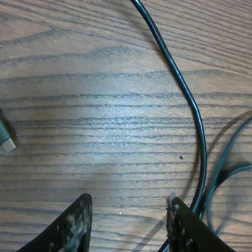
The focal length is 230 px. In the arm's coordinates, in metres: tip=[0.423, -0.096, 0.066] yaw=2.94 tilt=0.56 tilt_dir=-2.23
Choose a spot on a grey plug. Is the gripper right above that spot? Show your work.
Grey plug: pixel (0, 131)
Spot straight below the gripper: (104, 176)
Gap right in the image ~ -0.066 m
Gap up in the image ~ 0.031 m
Image right, in the arm's axes = (cos(yaw), sin(yaw)) = (cos(2.94), sin(2.94)) = (-0.980, 0.200)
Image up, in the arm's axes = (-sin(yaw), cos(yaw)) = (-0.200, -0.980)
Move = gap right * image right + gap up * image up = -0.066 * (-0.980, 0.200) + 0.031 * (-0.200, -0.980) = (0.058, -0.044) m
Target = tip + move = (0.423, -0.096) + (0.058, -0.044) = (0.481, -0.140) m
Distance to move = sqrt(0.058**2 + (-0.044)**2) = 0.073 m
Lined up (within 0.02 m)? 0.073 >= 0.02, so no
